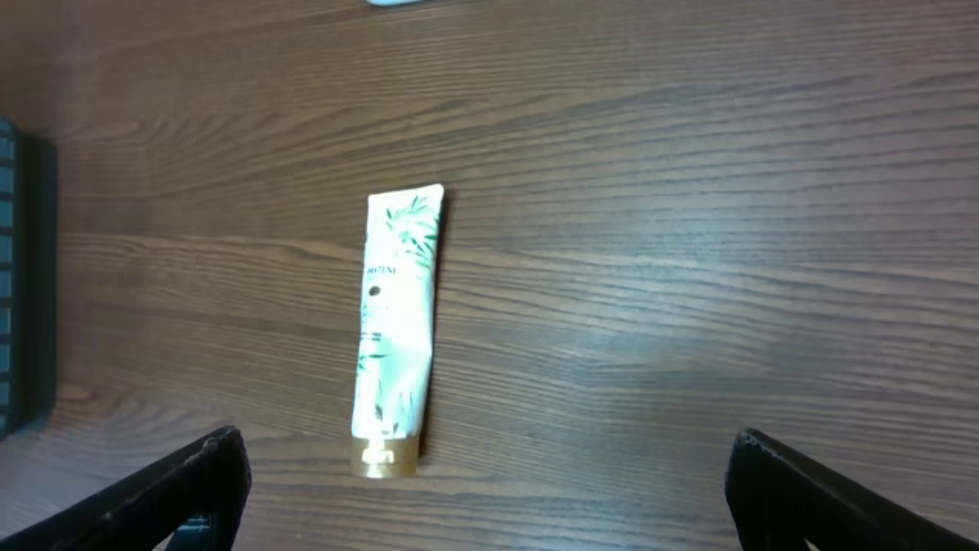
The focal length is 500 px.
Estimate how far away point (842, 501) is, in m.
0.066
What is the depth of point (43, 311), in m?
0.526
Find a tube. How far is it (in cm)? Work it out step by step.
Location: (403, 211)
Edge pixels: (385, 476), (406, 191)
Apparent size = sqrt((406 - 385)^2 + (476 - 191)^2) = 286 px
Physical size ≈ 20.8 cm
Depth = focal length * physical size / apparent size = 500 * 20.8 / 286 = 36.4 cm
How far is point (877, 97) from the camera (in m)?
0.303
